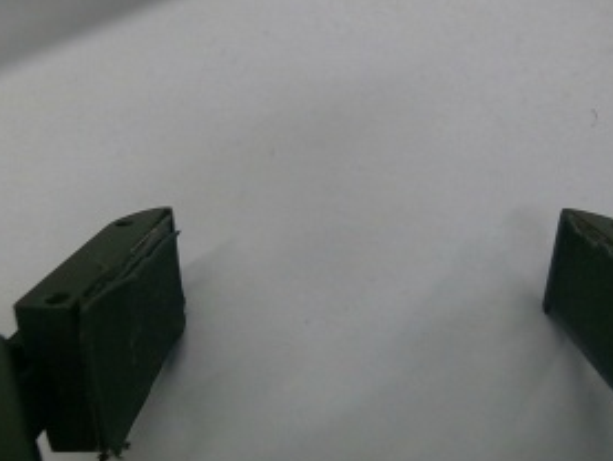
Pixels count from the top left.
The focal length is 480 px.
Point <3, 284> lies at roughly 4.3 inches from the camera.
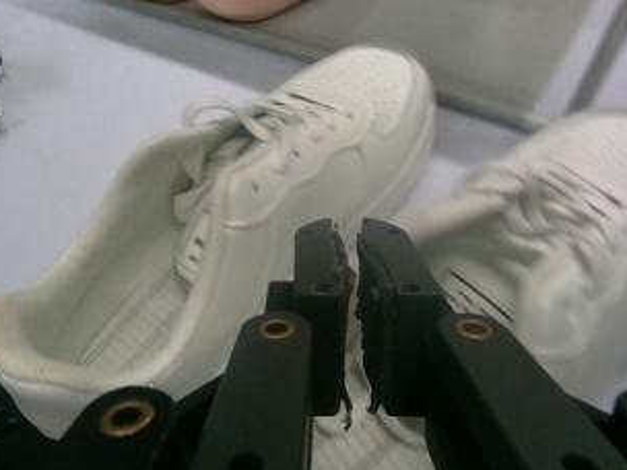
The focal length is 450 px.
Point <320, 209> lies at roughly 7.8 inches from the camera.
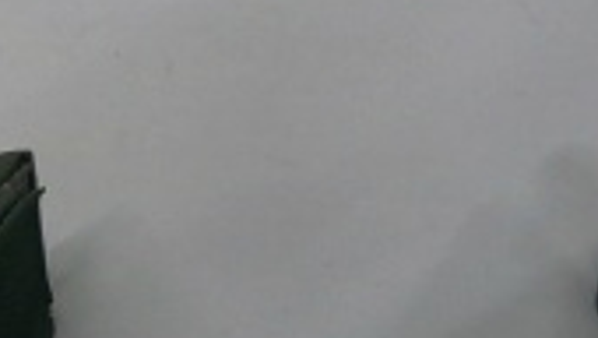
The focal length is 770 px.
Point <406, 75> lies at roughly 4.9 inches from the camera.
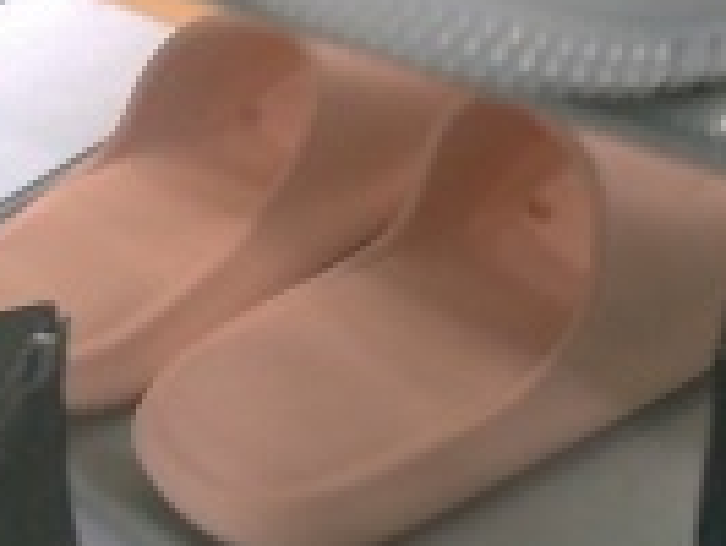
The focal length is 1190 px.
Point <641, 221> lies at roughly 13.7 inches from the camera.
